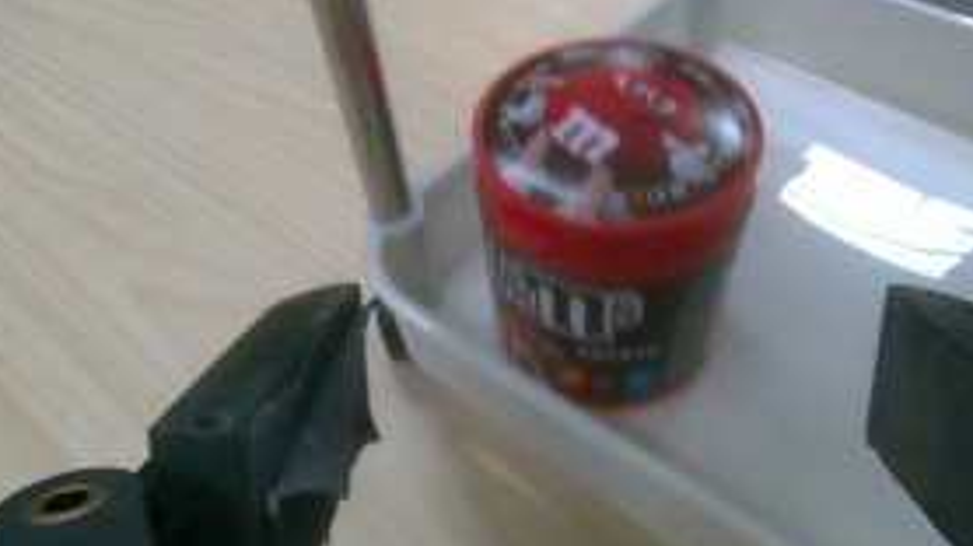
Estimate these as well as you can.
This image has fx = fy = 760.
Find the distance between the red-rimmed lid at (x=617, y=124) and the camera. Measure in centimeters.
18.0

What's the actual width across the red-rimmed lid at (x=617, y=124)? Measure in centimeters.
6.5

